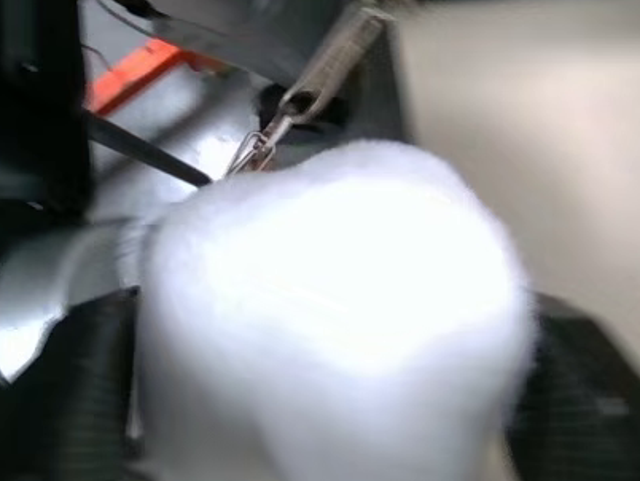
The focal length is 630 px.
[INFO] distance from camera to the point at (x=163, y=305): 8.4 cm
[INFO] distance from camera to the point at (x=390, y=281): 7.9 cm
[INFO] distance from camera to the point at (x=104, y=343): 8.0 cm
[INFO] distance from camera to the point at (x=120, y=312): 8.7 cm
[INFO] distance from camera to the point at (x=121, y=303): 8.9 cm
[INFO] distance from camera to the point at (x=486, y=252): 8.1 cm
